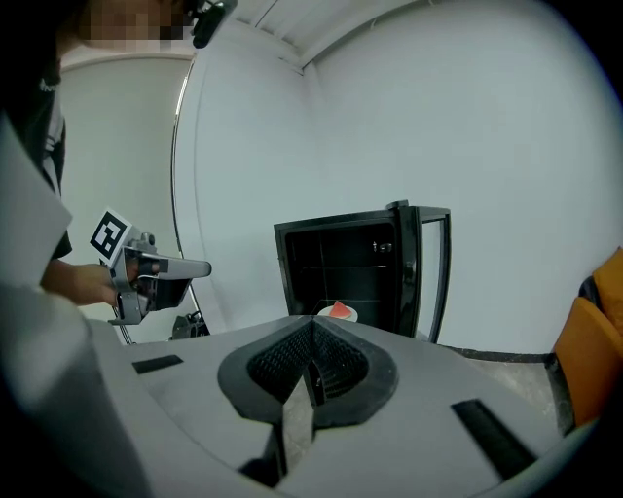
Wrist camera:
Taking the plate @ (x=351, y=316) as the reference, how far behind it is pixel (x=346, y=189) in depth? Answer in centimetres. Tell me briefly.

I'd say 53.5 cm.

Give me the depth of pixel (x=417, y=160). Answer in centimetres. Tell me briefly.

Around 68.6 cm.

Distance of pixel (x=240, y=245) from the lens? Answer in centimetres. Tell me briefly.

It's roughly 72.7 cm from the lens.

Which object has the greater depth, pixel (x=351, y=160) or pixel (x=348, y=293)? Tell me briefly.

Pixel (x=351, y=160) sits farther back.

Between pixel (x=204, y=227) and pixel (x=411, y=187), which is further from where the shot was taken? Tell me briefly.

Pixel (x=411, y=187), it's more distant.

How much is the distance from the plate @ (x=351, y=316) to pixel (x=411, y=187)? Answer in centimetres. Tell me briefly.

It's about 79.7 cm.

